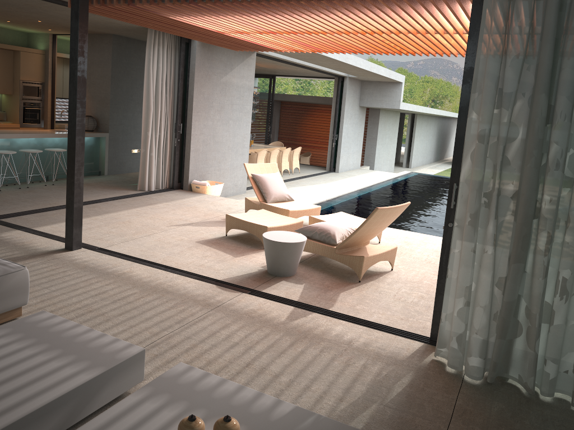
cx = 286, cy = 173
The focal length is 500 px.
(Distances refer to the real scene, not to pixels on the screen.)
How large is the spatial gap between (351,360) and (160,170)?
668 cm

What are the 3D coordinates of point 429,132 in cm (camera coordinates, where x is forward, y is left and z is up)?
(3017, -865, 247)

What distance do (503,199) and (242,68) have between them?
8.24 metres

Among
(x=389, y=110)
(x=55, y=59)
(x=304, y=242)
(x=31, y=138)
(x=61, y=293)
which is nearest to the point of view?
(x=61, y=293)

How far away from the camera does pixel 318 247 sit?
5529mm

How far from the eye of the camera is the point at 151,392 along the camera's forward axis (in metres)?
2.50

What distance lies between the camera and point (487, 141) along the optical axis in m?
3.24

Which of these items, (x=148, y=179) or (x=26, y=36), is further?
(x=26, y=36)

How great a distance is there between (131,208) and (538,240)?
6.14m

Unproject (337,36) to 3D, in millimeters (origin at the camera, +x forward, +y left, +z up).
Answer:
(6839, -693, 1891)

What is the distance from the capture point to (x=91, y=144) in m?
10.3

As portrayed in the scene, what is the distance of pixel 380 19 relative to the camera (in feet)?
18.3

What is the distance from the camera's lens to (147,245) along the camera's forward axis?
587cm

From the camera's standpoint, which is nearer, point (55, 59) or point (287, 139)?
point (55, 59)

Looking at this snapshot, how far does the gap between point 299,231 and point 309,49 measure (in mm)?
3942

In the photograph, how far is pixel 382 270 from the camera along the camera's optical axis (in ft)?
18.6

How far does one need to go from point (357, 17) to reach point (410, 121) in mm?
22250

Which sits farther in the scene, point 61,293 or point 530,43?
point 61,293

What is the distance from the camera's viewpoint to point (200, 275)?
4.96 metres

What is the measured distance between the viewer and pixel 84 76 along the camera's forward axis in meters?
5.22

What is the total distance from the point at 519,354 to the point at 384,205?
8.29m

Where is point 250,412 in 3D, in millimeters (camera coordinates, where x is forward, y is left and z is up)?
(2398, 178, -1161)

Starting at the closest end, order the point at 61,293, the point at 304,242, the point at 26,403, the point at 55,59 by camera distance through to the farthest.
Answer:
the point at 26,403, the point at 61,293, the point at 304,242, the point at 55,59
